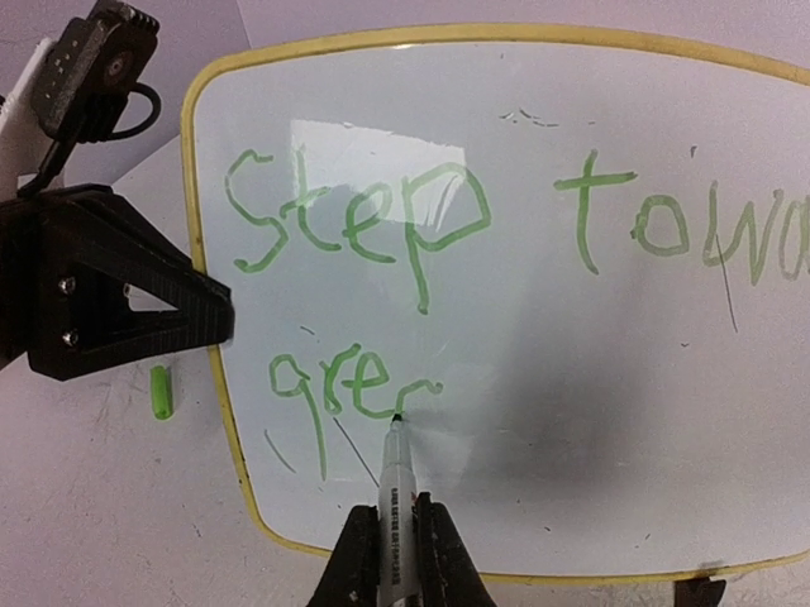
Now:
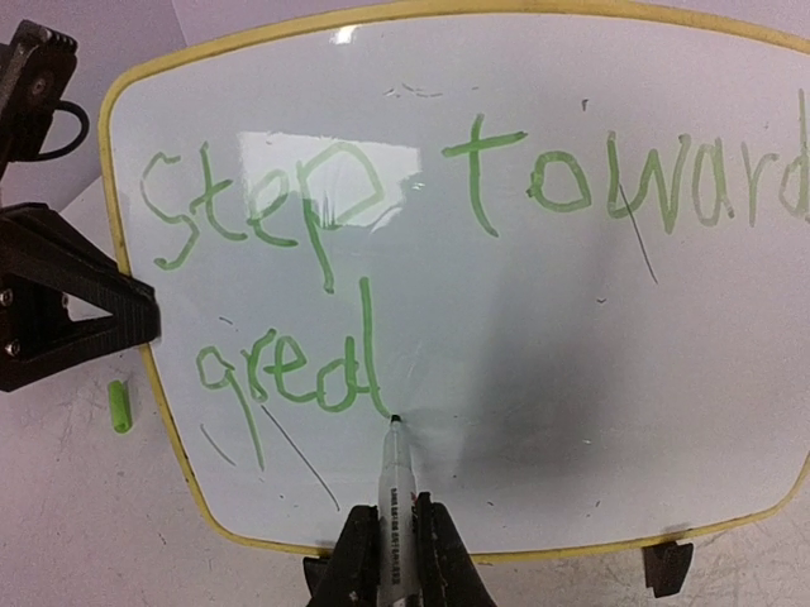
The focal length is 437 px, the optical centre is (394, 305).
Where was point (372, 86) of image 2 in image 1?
[489, 108]
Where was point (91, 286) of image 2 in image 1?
[164, 282]
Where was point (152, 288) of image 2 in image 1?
[229, 289]
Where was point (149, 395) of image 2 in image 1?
[196, 385]
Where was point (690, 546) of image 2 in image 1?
[723, 583]
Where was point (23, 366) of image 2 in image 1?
[81, 356]
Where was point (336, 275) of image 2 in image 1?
[431, 296]
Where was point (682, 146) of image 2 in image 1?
[776, 200]
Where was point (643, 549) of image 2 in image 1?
[675, 582]
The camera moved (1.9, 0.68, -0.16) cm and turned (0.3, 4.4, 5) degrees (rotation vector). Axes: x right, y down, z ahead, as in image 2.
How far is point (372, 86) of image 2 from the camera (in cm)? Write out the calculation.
Match in image 1: (489, 108)
Lens distortion: too large to triangulate
Depth by eye ≈ 11.3 cm
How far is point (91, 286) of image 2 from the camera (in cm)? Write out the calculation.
Match in image 1: (164, 282)
Lens distortion: too large to triangulate
Depth by eye ≈ 13.2 cm
